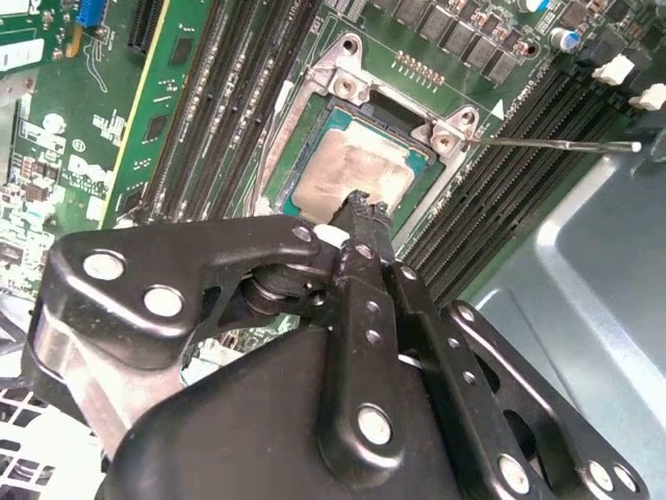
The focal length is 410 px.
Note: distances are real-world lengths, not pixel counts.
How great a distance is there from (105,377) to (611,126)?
0.199 meters

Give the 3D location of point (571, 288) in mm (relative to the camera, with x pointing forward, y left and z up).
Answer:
(171, -100, -17)

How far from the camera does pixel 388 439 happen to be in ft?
0.201

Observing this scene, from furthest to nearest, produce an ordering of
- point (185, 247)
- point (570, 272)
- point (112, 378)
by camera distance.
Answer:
point (570, 272)
point (185, 247)
point (112, 378)

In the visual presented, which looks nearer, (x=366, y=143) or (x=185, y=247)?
(x=185, y=247)

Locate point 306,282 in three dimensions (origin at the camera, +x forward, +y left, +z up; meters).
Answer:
(0.108, 0.006, -0.009)

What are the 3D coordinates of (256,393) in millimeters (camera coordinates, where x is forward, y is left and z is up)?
(64, 12, -23)

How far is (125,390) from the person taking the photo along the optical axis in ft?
0.202

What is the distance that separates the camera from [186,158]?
0.175 metres

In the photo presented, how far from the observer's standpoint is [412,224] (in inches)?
7.69

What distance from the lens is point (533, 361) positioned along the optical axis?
0.563ft

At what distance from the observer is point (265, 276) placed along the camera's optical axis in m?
0.105

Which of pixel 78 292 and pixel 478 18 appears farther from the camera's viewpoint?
pixel 478 18

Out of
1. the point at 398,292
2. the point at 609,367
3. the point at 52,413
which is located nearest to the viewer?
the point at 398,292

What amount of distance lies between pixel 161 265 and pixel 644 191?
0.584ft

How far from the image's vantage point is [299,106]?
16.5 centimetres

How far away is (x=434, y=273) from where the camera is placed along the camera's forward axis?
0.689 feet

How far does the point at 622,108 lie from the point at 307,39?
0.126 metres

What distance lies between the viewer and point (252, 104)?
0.164 metres

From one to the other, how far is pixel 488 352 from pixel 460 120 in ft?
0.334

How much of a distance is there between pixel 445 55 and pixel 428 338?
0.115 meters

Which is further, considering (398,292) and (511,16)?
(511,16)

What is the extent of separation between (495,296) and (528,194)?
5.3cm
